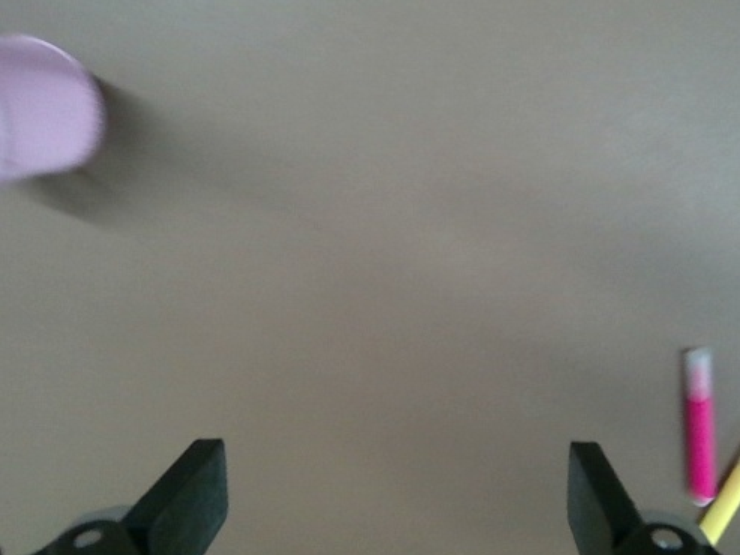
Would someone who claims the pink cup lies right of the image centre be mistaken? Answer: yes
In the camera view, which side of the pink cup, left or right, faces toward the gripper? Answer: right
